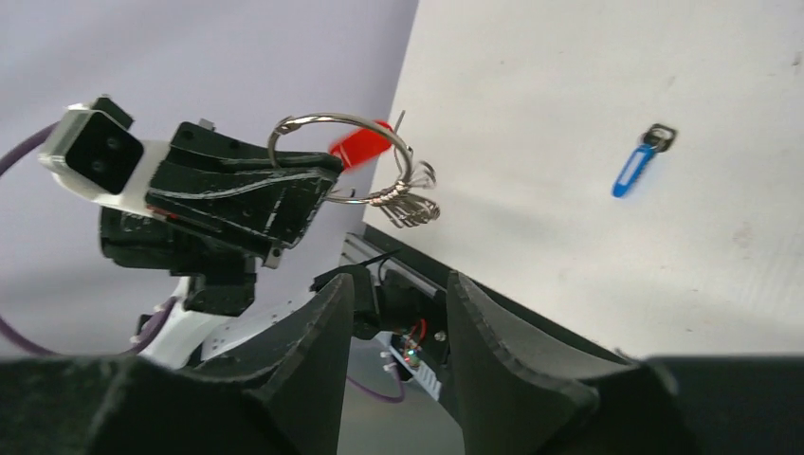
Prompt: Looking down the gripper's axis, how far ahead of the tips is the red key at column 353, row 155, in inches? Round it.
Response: About 5 inches, forward only.

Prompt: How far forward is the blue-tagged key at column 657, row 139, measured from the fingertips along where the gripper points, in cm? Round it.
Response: About 19 centimeters along the axis.

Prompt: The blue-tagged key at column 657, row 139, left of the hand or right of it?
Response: Pretty sure it's right.

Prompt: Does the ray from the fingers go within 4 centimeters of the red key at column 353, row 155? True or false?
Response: false

